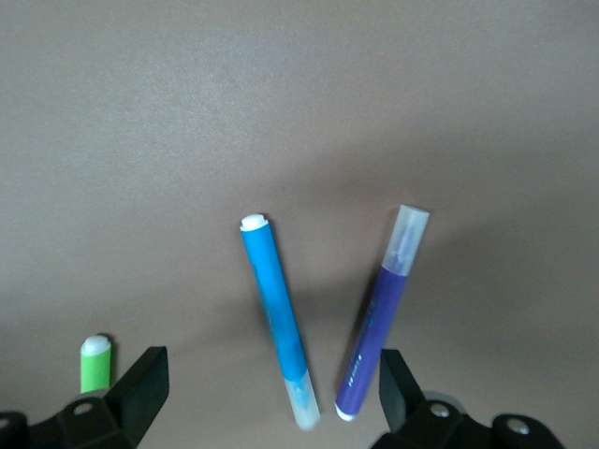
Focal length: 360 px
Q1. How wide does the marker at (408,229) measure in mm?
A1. Maybe 14 millimetres.

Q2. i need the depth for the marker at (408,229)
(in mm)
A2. 191 millimetres or so.

